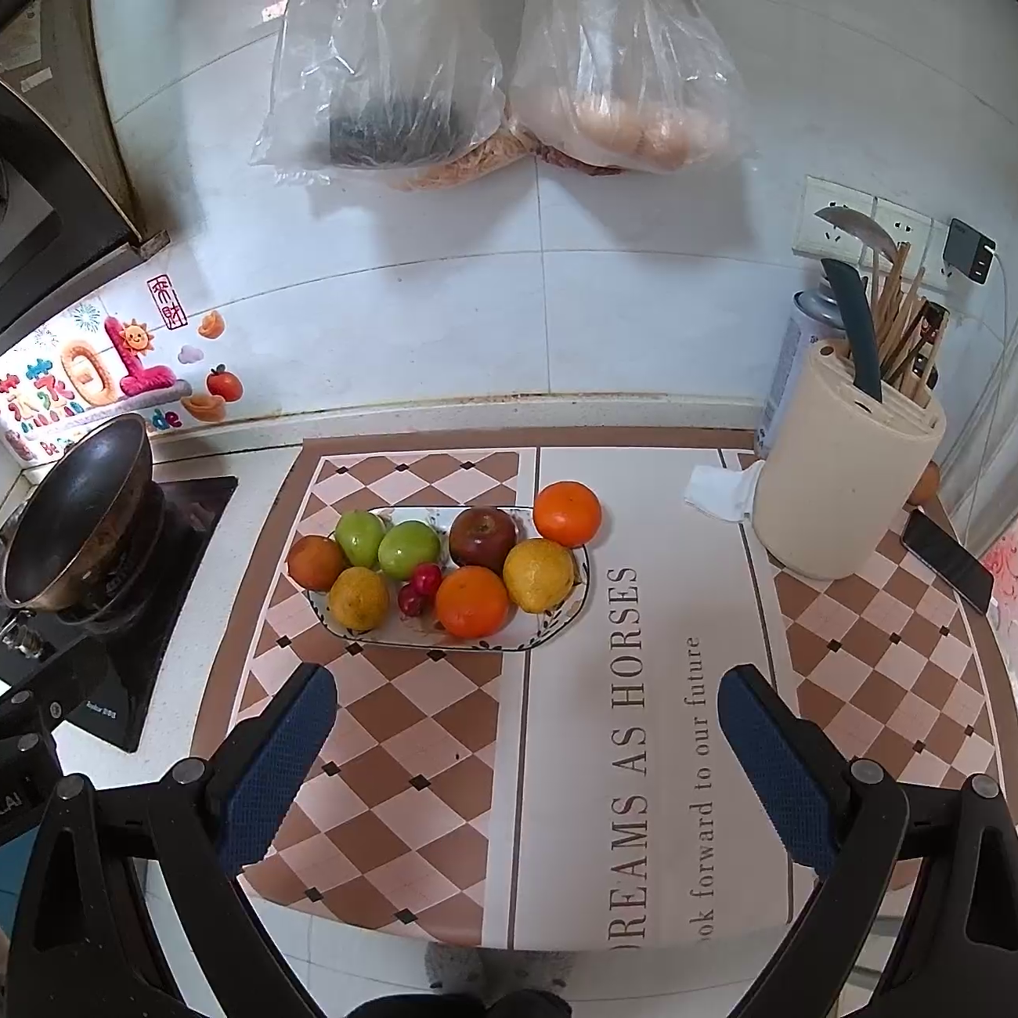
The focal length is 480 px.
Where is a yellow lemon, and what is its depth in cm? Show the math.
Location: (539, 567)
Opposite edges: (538, 538), (538, 612)
Size in the image = 612 − 538 = 74 px
Real size ≈ 6.3 cm
Distance = focal length × real size / size in the image = 480 × 6.3 / 74 = 40.9 cm
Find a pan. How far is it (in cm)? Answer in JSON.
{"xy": [113, 464], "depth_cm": 49.7}
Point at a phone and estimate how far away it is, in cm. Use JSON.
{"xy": [926, 539], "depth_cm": 44.3}
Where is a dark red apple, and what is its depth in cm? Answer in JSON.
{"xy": [482, 532], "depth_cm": 43.1}
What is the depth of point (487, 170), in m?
0.33
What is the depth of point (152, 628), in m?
0.45
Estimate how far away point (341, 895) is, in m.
0.29
